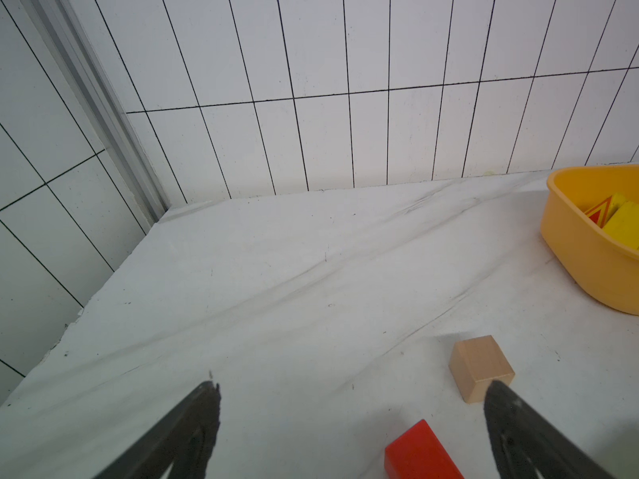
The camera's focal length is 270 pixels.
**Give the lateral move that would center the gripper on the plain wooden cube at pixel (481, 368).**
9.2 centimetres to the right.

**left or right for the red block at pixel (417, 454)**
Right.

**how far forward along the gripper's pointing direction is the red block at pixel (417, 454) relative to the finger tips**
Approx. 1.9 centimetres.

**camera to the plain wooden cube at pixel (481, 368) distance pls**
Approx. 17.9 centimetres.

**vertical gripper-frame offset to the red block at pixel (417, 454)?**
7.5 centimetres down.

